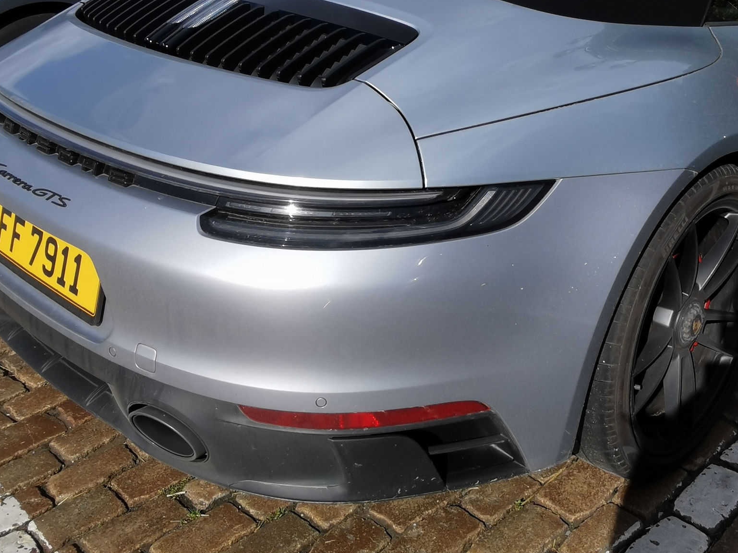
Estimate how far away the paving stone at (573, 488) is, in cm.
245.5
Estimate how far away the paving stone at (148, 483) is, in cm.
249.2
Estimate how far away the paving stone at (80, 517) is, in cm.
235.5
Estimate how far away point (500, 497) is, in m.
2.43
